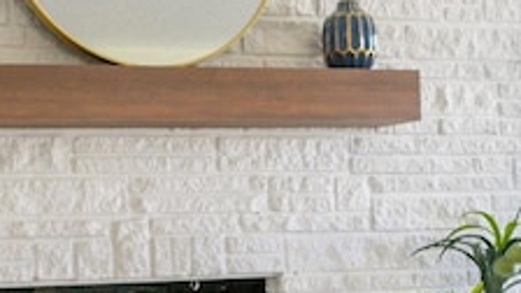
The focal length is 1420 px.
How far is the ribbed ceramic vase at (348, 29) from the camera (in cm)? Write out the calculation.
Edges: (348, 0), (348, 68)
Physical span ≈ 18.3 cm
Span in the image = 68 − 0 = 68 px
Depth = focal length × physical span ÷ span in the image = 1420 × 18.3 ÷ 68 = 382.1 cm
